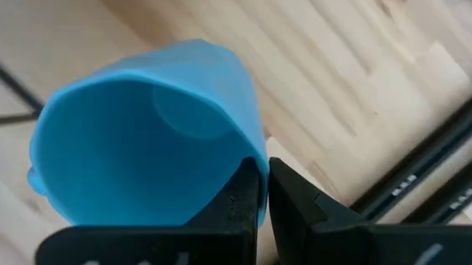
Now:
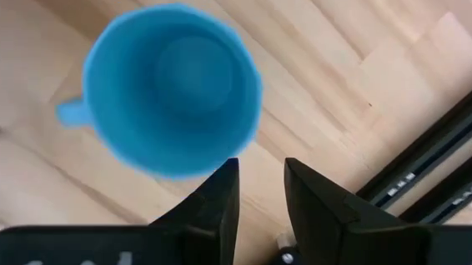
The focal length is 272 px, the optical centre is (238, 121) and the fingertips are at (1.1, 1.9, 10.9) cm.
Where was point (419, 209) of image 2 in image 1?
[422, 210]
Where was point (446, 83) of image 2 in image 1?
[439, 100]
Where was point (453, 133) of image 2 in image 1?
[447, 140]
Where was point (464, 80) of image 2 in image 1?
[453, 98]
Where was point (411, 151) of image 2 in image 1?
[413, 155]
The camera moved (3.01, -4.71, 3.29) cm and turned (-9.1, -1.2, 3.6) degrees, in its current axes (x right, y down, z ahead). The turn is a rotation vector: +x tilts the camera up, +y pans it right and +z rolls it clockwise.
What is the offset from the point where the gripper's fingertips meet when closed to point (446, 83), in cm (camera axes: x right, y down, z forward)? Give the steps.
In image 1: (439, 100)
Lens distortion: small
Without the rotation = (439, 100) rotated by (9.1, 1.2, -3.6) degrees = (451, 41)
Disparity in y = 41 - 83 = -42 px
Pixels from centre = 41 - 121 = -80 px
Depth = (focal length * move down - pixels from centre * move ahead) / disparity = (272 * (-4.71) - (-80) * 3.29) / (-42) = (-1281.12 - (-263.2)) / (-42) = -1017.92 / (-42) = 24.2 cm
Right of the camera: about 18.8 cm
Down from the camera: about -3.4 cm
From the fingertips = (right, down, depth) - fingertips = (18.8, -3.4, 24.2) - (1.1, 1.9, 10.9) = (17.7, -5.3, 13.3) cm
Between the fingers? no
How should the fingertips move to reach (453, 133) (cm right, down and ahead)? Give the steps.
In image 1: (447, 140)
Lens distortion: small
Without the rotation = (447, 140) rotated by (9.1, 1.2, -3.6) degrees = (457, 83)
Disparity in y = 83 - 133 = -50 px
Pixels from centre = 83 - 121 = -38 px
Depth = (focal length * move down - pixels from centre * move ahead) / disparity = (272 * (-4.71) - (-38) * 3.29) / (-50) = (-1281.12 - (-125.02)) / (-50) = -1156.1 / (-50) = 23.1 cm
Right of the camera: about 18.5 cm
Down from the camera: about 1.1 cm
From the fingertips = (right, down, depth) - fingertips = (18.5, 1.1, 23.1) - (1.1, 1.9, 10.9) = (17.4, -0.8, 12.2) cm
Between the fingers? no
